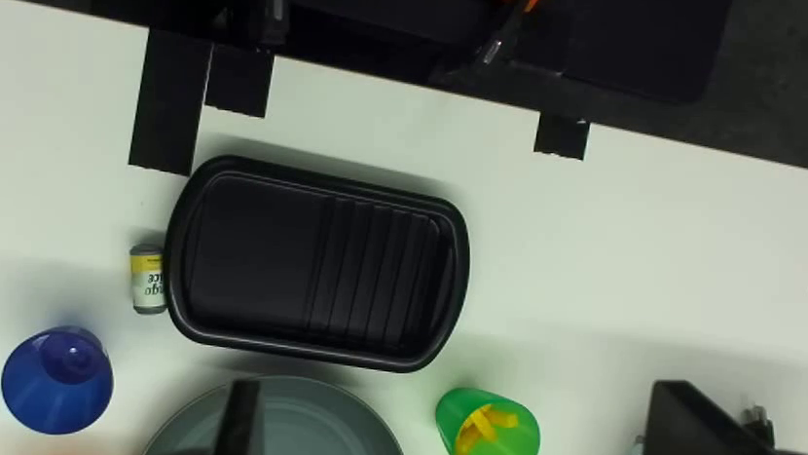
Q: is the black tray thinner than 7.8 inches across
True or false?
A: true
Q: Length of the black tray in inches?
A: 10.2
